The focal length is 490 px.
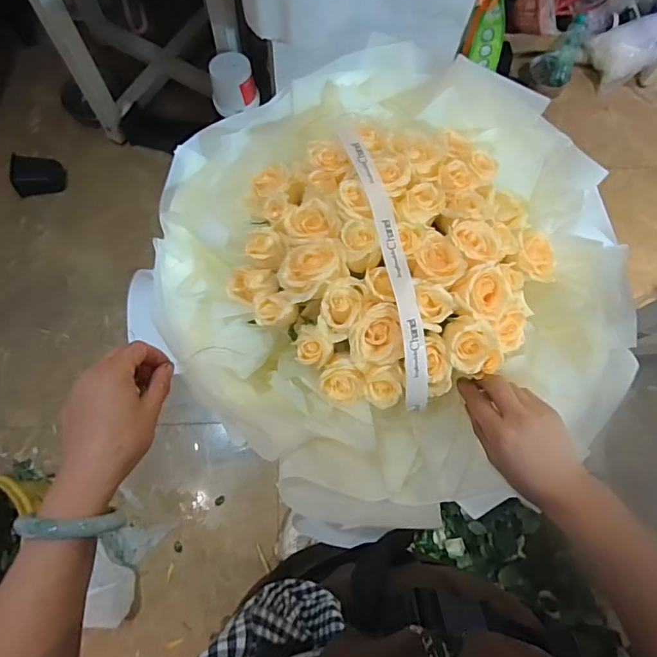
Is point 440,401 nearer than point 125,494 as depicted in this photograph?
Yes

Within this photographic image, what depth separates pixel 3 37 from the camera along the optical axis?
1538 millimetres

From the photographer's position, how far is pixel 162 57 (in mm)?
1497

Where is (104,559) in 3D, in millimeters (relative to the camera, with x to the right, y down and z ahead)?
(-489, 503, 1097)

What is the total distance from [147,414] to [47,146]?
1.365m

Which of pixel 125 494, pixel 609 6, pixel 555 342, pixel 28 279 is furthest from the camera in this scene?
pixel 609 6

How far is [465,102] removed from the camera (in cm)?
54.3

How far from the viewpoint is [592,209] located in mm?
562

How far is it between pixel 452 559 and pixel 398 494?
878 millimetres

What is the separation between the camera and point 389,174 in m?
0.458

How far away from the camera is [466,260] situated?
448mm

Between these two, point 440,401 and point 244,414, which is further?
point 440,401

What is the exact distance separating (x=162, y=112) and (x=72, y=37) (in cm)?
38.6

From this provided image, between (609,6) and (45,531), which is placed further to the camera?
(609,6)

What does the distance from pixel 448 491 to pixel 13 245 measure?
135.9 centimetres

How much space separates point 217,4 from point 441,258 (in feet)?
3.544

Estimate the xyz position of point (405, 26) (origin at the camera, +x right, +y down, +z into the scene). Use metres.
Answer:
(0.162, -0.634, 1.007)

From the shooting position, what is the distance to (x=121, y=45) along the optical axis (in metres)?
1.416

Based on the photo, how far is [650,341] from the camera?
1.379m

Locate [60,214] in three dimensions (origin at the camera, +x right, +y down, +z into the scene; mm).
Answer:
(-768, -329, 1400)

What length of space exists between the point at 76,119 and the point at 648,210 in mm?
1702

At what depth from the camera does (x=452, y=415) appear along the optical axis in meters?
0.488

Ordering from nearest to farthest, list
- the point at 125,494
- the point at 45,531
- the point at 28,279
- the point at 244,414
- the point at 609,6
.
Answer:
the point at 45,531
the point at 244,414
the point at 125,494
the point at 28,279
the point at 609,6
